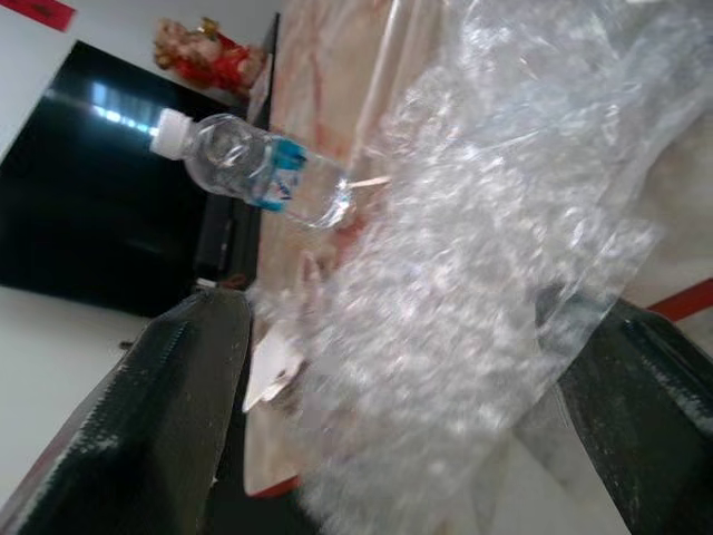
From the lens, point column 658, row 421 is about 2.6 in away.
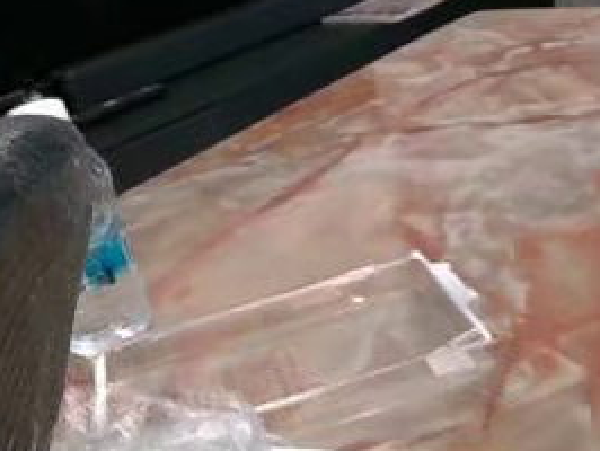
From the lens, point column 524, row 402 is about 15.0 in away.
